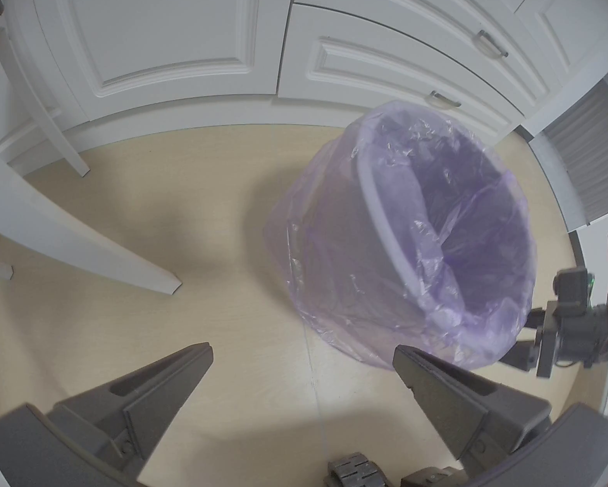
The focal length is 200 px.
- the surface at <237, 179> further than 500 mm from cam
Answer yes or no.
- No.
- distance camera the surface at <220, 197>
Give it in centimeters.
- 34.8 cm.
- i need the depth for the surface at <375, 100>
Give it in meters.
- 0.384 m.
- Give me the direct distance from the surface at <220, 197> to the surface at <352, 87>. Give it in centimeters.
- 34.9 cm.
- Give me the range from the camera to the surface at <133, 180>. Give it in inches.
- 12.6 in.
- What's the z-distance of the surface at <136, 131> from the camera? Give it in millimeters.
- 331 mm.
